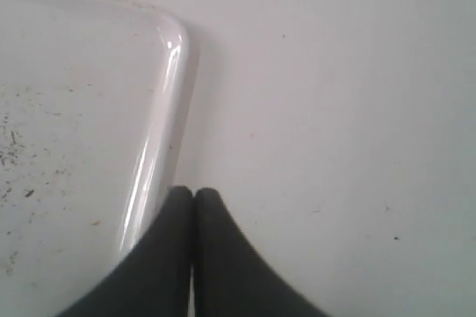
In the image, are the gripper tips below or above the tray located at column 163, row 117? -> below
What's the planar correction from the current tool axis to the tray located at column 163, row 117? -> 1.8 cm left / 3.7 cm down
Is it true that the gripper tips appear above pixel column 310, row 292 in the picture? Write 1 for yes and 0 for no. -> 1
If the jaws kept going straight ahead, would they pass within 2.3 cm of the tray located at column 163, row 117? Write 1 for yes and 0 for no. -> 0
